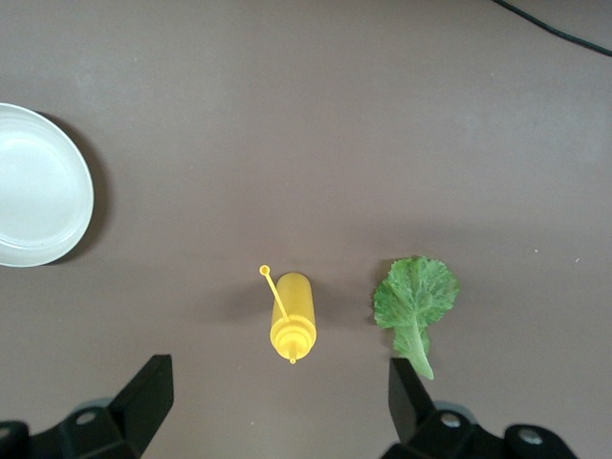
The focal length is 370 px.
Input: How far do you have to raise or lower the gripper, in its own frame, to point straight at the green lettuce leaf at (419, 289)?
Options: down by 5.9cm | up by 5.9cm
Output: down by 5.9cm
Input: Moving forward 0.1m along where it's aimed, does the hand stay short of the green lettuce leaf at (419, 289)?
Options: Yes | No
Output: Yes
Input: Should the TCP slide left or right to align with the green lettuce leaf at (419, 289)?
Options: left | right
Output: right
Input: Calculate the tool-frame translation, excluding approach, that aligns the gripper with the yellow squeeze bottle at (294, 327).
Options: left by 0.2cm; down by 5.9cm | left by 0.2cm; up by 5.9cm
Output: left by 0.2cm; down by 5.9cm
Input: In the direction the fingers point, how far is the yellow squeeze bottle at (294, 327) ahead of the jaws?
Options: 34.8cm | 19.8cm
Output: 19.8cm
